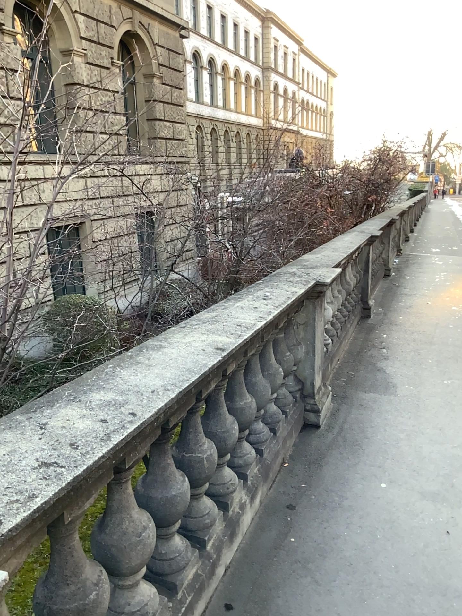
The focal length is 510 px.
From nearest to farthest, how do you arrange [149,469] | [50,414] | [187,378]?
[50,414]
[187,378]
[149,469]

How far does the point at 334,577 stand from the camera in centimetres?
216

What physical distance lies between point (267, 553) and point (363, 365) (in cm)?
265

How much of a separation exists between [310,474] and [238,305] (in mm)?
1160

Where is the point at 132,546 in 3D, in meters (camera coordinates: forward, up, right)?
(1.57, -0.75, -0.30)

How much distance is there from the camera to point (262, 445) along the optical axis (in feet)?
9.22

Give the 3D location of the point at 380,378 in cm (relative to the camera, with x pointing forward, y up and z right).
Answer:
(438, -66, 129)

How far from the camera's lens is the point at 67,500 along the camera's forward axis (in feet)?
3.59

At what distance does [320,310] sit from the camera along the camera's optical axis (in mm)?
3561

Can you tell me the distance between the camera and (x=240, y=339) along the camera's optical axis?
6.47 feet

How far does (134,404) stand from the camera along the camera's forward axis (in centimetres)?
135

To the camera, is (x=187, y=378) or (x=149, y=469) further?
(x=149, y=469)

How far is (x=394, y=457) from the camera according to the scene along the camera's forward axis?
3.11 m

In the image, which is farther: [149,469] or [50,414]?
[149,469]

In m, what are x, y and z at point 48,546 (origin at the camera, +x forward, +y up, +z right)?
(1.25, -0.60, -0.45)

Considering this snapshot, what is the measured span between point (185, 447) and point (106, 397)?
65cm

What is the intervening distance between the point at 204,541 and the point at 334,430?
1606 mm

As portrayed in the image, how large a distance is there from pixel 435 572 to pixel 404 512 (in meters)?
0.41

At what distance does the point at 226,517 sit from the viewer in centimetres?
226

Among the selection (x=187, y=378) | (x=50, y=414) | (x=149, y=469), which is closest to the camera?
(x=50, y=414)

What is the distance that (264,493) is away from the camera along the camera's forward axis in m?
2.70

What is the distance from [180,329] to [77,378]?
0.55m
